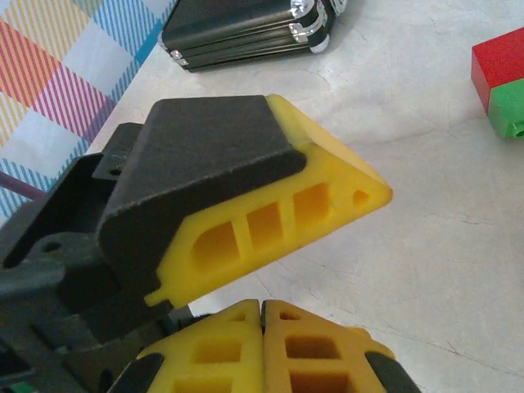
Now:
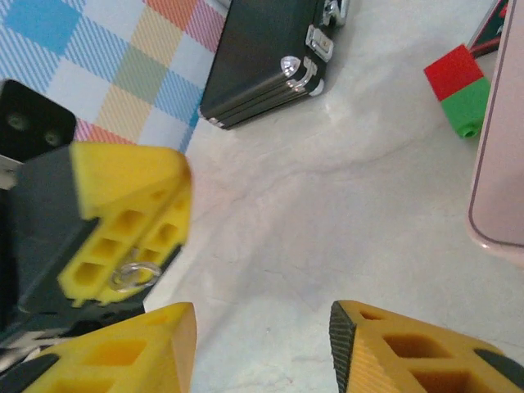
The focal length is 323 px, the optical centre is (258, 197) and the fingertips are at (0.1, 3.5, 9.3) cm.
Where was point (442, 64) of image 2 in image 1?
[499, 44]
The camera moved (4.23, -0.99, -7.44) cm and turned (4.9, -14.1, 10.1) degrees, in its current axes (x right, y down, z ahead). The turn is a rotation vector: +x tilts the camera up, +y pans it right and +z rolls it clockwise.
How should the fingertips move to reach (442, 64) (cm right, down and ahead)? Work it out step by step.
In image 1: (499, 44)
Lens distortion: small
With the camera's turn undone = (499, 44) rotated by (-4.9, 14.1, -10.1) degrees = (598, -10)
Disparity in x = 598 − 442 = 156 px
Pixels from centre = 598 − 258 = 340 px
Depth = (focal length × move right − pixels from centre × move ahead) / disparity = (323 × 4.23 − 340 × (-7.44)) / 156 = (1366.29 − (-2529.6)) / 156 = 3895.89 / 156 = 25.0 cm
Right of the camera ≈ 14.5 cm
Down from the camera ≈ -10.5 cm
From the fingertips = (right, down, depth) − fingertips = (14.5, -10.5, 25.0) − (0.1, 3.5, 9.3) = (14.4, -14.0, 15.7) cm
Is that point where the fingertips would close? no
